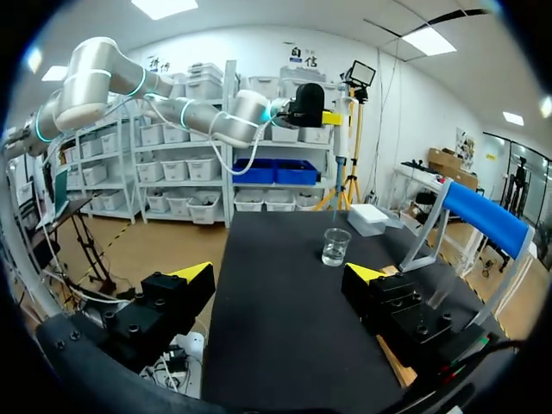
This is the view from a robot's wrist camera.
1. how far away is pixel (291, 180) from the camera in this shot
179.6 centimeters
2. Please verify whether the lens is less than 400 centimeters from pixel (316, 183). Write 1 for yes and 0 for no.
1
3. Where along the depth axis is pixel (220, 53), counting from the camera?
166.8 centimeters
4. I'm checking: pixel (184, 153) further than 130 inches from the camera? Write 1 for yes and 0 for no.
0
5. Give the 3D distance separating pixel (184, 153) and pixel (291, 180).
144.6 centimeters
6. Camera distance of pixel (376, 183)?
256.7 centimeters
